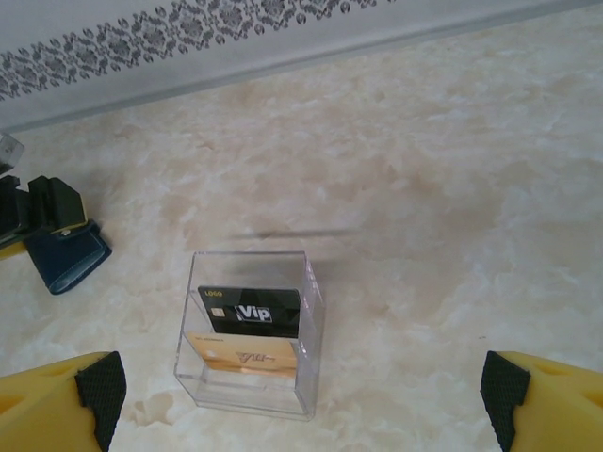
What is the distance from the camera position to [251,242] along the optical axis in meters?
0.39

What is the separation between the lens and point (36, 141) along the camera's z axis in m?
0.61

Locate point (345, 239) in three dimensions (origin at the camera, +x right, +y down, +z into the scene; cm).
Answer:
(4.2, 0.9, 35.8)

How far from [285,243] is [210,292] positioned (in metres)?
0.10

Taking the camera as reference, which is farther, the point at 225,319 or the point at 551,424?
the point at 225,319

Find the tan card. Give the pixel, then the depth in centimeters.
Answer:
[240,356], 29.7 centimeters

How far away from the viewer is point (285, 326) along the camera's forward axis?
0.973 ft

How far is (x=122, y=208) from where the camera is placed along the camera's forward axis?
46.8 cm

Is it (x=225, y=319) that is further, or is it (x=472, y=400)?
(x=225, y=319)

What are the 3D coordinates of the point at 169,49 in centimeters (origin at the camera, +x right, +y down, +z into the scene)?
(-19.3, -26.4, 53.6)

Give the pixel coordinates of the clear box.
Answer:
(250, 259)

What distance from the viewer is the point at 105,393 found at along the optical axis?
0.281 feet

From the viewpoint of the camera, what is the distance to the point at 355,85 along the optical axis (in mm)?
460

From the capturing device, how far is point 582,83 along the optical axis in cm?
37.1

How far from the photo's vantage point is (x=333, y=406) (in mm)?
289

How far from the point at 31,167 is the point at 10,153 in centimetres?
20.4

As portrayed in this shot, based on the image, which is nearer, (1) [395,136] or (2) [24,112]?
(1) [395,136]

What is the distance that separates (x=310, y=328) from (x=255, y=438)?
0.320ft

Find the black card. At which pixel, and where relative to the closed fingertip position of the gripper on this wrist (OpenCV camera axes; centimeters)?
(250, 313), offset (-4.2, 3.2, 20.7)

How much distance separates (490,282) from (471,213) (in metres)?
0.07
